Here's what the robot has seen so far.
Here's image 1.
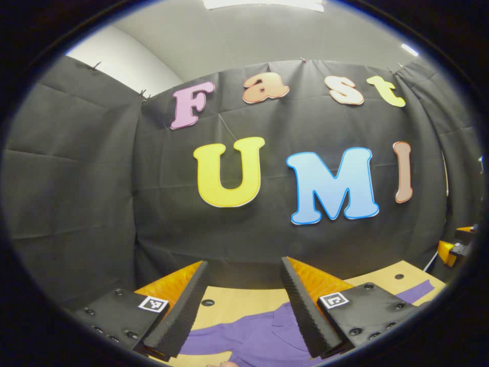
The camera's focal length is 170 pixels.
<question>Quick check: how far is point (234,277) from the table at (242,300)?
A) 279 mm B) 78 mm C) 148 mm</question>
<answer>C</answer>
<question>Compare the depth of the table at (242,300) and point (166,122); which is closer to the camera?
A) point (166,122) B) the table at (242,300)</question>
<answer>B</answer>
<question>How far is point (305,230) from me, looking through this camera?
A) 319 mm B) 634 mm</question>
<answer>B</answer>
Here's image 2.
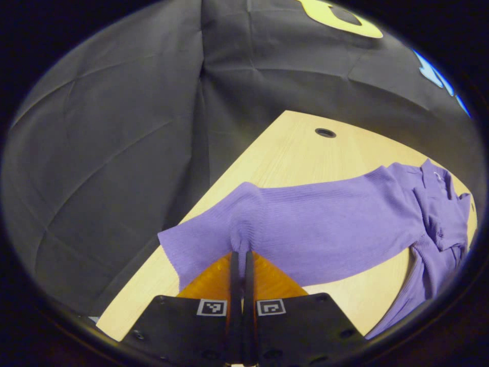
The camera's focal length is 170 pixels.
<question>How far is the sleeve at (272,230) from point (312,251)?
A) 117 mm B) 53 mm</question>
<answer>B</answer>
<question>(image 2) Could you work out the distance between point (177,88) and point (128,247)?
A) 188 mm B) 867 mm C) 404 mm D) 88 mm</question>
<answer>B</answer>
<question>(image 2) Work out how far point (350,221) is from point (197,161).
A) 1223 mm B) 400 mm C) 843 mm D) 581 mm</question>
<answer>C</answer>
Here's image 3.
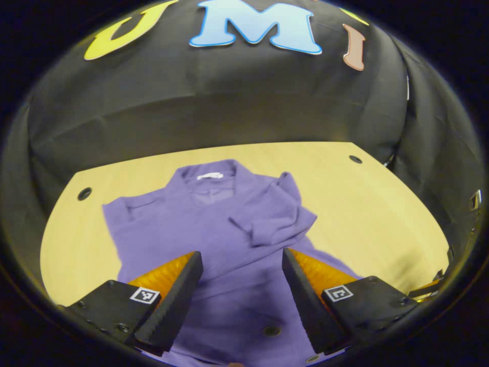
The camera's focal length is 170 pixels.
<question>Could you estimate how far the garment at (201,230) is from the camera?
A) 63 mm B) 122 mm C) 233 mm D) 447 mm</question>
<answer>C</answer>
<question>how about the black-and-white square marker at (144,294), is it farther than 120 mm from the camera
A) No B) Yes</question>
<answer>A</answer>
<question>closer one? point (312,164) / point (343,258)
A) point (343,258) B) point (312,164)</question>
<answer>A</answer>
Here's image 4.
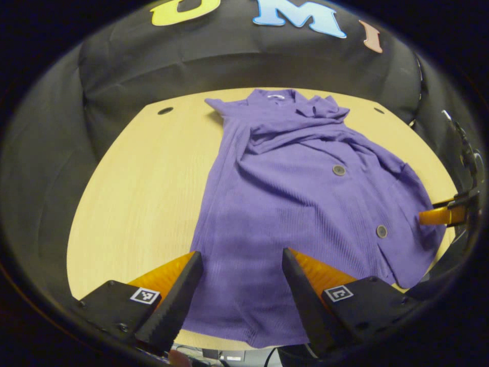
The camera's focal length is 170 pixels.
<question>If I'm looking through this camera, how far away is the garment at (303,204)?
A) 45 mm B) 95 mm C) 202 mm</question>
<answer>C</answer>
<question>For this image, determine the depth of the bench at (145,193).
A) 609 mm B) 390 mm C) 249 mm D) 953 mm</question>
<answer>C</answer>
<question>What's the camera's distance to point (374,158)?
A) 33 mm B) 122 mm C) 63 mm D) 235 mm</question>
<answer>D</answer>
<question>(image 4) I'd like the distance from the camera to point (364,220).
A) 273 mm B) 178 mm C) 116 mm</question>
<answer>B</answer>
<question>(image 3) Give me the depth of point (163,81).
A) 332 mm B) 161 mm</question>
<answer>A</answer>
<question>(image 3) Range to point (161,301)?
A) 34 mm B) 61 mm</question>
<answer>B</answer>
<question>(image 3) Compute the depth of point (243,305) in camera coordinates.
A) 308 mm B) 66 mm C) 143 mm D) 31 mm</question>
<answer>C</answer>
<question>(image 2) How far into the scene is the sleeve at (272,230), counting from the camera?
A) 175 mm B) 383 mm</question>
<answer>A</answer>
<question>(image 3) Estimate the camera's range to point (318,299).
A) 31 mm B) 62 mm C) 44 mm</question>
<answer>B</answer>
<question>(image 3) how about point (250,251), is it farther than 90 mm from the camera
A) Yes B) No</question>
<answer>A</answer>
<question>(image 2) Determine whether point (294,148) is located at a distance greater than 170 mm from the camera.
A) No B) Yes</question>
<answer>B</answer>
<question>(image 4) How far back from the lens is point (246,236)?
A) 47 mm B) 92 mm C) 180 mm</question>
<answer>C</answer>
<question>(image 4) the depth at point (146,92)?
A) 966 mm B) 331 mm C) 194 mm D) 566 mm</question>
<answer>D</answer>
